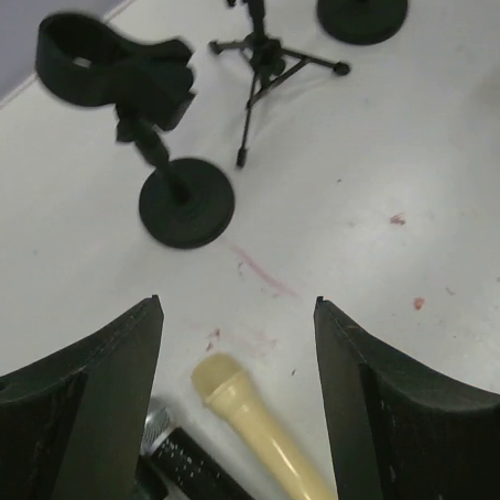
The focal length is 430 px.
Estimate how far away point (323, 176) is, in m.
0.492
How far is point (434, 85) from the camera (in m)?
0.511
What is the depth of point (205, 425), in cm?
42.8
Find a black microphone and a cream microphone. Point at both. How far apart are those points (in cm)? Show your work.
Black microphone: at (185, 464), depth ≈ 38.8 cm
Cream microphone: at (223, 383), depth ≈ 39.4 cm
Gap in the image plane ≈ 7.9 cm
Depth gap = 39.4 − 38.8 = 0.6 cm
Distance = √(gap in the image plane² + depth gap²) = √(7.9² + 0.6²) = 7.9 cm
